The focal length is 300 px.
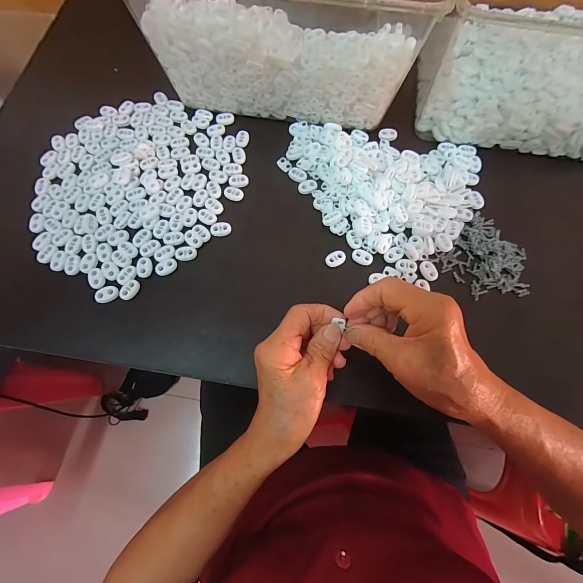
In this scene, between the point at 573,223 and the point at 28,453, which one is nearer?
the point at 573,223

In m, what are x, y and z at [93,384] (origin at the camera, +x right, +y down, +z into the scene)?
(-0.675, 0.317, 1.014)

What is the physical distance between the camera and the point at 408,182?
0.333 meters

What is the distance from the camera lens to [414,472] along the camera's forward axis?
37.9cm

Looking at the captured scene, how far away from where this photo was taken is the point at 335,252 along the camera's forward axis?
32.3 centimetres

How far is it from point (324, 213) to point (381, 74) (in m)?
0.146

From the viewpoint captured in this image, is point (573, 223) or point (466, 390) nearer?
point (466, 390)

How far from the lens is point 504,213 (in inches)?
14.42

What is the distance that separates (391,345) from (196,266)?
0.216 metres

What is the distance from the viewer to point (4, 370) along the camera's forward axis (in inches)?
26.90

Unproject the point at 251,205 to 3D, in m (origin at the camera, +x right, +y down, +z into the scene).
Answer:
(-0.047, -0.100, 0.346)

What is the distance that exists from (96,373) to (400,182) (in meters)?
1.112

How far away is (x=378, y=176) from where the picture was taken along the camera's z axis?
0.341 metres

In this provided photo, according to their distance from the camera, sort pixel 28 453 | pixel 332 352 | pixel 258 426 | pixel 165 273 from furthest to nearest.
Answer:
pixel 28 453 > pixel 165 273 > pixel 332 352 > pixel 258 426

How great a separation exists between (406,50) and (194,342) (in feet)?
1.148

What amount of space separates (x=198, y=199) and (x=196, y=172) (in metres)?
0.038

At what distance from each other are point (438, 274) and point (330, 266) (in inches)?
4.58

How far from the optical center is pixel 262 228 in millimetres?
336

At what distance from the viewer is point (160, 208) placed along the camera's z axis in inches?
13.11

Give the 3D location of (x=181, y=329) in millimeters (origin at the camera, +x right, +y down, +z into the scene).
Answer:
(-112, 38, 304)

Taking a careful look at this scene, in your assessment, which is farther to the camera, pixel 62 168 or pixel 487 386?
pixel 62 168

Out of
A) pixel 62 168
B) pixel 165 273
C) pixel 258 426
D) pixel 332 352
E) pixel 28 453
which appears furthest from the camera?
pixel 28 453

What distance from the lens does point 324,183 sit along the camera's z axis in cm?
35.0
